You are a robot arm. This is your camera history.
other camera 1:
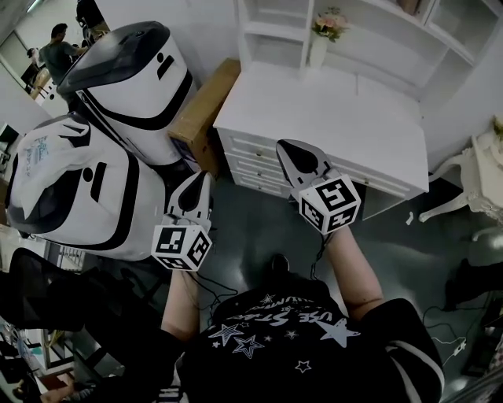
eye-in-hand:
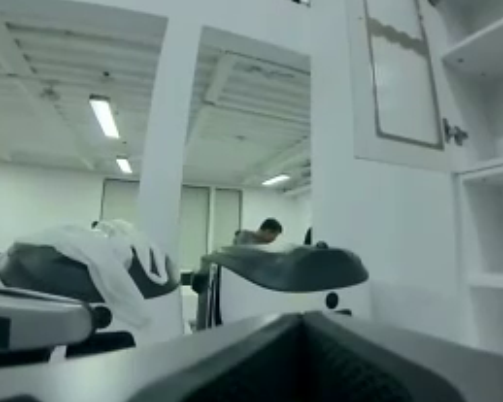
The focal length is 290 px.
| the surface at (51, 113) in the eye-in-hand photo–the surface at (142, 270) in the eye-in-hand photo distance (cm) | 413.9 |
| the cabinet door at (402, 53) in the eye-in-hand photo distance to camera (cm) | 56.6 |
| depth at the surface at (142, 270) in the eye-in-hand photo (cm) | 74.2 |
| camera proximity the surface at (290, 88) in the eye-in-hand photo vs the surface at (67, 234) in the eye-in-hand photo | surface at (67, 234) in the eye-in-hand photo |
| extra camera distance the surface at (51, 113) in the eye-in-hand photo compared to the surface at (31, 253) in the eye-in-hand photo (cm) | 305.6 |
